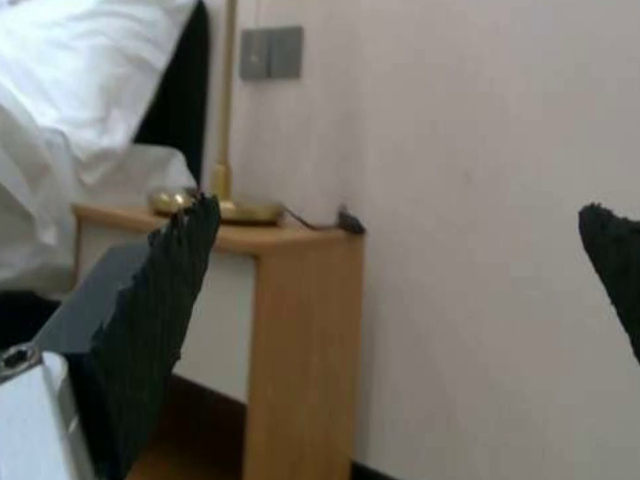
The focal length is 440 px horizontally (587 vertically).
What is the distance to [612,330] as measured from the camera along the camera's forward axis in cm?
69.8

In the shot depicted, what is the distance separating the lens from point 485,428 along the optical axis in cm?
80.8

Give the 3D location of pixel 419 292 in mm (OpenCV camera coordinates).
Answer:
(204, 79, 871)

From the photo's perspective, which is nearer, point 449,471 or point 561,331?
point 561,331

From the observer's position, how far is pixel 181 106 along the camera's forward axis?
110.6cm

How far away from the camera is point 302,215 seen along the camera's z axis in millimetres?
1008

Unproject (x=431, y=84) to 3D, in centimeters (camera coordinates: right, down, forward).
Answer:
(22.9, -23.8, 85.5)

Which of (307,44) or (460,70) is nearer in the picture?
(460,70)

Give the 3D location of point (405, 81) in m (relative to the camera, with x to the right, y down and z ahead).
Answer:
(0.181, -0.249, 0.883)

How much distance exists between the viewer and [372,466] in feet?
3.039

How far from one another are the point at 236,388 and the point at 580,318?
1.912ft

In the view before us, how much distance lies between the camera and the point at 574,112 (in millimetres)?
724

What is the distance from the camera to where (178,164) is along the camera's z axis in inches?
42.63

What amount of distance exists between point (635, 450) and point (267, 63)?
950mm

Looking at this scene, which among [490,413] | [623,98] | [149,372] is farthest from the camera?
[490,413]

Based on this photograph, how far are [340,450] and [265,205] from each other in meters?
0.371

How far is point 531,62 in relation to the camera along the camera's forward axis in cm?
76.1

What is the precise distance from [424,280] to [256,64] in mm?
568

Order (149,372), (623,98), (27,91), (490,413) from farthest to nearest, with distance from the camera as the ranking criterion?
(27,91), (490,413), (623,98), (149,372)

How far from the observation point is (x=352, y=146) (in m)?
0.945

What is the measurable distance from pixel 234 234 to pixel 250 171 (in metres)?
0.495

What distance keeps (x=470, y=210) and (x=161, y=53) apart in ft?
2.452

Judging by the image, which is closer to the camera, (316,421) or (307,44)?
(316,421)
